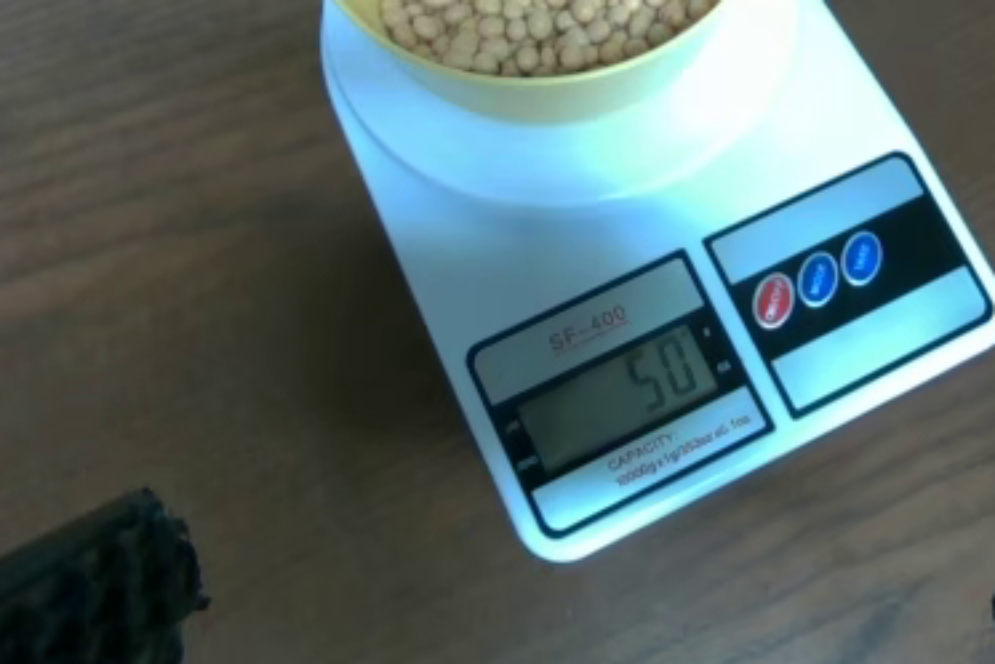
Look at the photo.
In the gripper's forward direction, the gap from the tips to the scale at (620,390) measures 122 mm.
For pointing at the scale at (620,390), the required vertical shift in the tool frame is down.
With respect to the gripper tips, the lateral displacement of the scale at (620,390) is 5 mm to the right.
